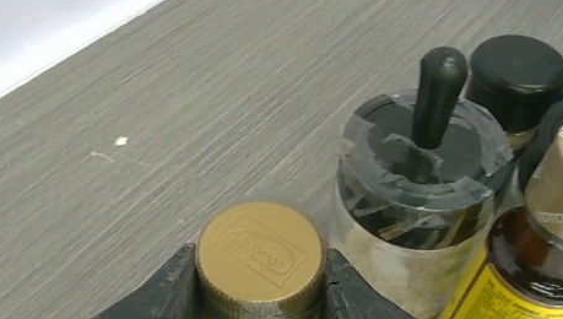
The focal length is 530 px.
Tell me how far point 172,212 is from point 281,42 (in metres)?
0.176

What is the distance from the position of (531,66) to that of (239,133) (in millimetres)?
185

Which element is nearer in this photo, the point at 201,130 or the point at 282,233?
the point at 282,233

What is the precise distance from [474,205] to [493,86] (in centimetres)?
7.1

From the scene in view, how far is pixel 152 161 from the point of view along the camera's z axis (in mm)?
342

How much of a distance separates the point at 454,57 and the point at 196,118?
0.228 meters

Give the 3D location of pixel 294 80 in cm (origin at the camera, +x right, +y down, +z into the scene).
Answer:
(0.9, -5.7, 39.1)

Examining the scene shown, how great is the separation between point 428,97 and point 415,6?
0.986ft

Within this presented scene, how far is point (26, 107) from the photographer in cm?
37.9

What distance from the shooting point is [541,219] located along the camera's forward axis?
14.9 cm

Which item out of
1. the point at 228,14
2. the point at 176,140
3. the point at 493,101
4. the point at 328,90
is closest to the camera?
the point at 493,101

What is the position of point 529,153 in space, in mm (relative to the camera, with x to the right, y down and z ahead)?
(94, -2, 204)

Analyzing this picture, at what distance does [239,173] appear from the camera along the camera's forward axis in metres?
0.333

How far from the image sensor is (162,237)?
0.990ft

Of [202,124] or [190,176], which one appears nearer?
[190,176]

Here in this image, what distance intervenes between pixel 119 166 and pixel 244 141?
0.082 m

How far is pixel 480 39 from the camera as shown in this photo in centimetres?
41.7

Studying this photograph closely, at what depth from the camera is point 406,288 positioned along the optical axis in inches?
8.62

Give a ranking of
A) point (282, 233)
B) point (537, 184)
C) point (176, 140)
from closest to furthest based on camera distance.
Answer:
point (282, 233) < point (537, 184) < point (176, 140)

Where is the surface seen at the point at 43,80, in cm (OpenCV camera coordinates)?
(-18.0, -5.9, 39.8)

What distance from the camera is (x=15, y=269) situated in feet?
0.949

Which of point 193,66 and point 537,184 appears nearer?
point 537,184

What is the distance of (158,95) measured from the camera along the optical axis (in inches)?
15.12
